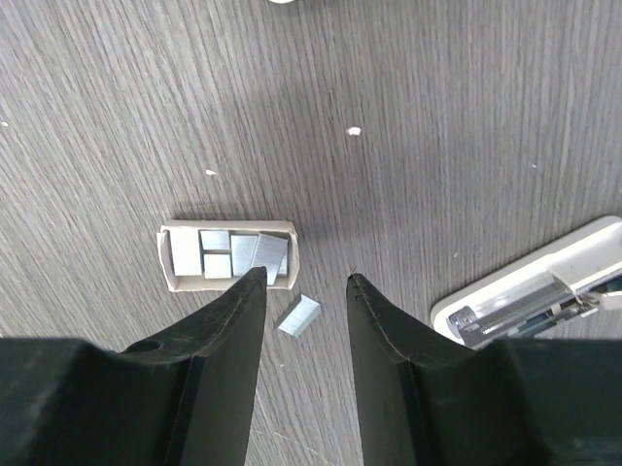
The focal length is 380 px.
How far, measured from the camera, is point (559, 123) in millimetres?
161

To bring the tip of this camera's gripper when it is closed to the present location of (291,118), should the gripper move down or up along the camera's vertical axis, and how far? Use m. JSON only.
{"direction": "up", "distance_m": 0.063}

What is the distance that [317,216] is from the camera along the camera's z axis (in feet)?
0.566

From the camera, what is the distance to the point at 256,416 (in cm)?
23.3

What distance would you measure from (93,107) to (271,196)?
0.076 meters

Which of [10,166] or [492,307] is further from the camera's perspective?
[492,307]

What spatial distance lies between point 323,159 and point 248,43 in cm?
5.2

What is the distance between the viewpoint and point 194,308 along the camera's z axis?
191 mm

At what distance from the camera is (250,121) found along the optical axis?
0.495 ft

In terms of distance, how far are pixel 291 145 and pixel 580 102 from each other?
0.122 m

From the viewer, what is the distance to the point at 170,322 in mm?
194

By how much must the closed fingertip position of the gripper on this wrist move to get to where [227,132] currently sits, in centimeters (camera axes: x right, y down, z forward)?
(-3.1, -5.8, 0.3)

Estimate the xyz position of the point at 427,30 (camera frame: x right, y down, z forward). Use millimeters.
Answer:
(43, -75, 140)

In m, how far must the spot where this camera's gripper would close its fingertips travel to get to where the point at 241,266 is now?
0.034

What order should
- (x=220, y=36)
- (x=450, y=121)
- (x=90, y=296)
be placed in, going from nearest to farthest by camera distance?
(x=220, y=36) < (x=450, y=121) < (x=90, y=296)

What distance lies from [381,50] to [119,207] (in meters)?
0.125

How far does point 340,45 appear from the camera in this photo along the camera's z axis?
0.140m

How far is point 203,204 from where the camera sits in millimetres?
166

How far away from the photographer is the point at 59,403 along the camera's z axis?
36 mm

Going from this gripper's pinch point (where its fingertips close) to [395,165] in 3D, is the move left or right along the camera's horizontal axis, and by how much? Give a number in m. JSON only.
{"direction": "right", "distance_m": 0.038}

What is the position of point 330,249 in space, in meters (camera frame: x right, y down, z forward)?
(0.009, 0.008, 0.181)

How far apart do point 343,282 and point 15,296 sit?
15.8 cm

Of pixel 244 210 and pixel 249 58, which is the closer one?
pixel 249 58

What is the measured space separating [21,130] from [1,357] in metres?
0.151

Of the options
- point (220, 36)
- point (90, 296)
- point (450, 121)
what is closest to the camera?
point (220, 36)

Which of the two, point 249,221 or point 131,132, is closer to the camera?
point 131,132

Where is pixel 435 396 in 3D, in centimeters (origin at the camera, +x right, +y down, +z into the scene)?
(1.6, 2.2, 5.0)
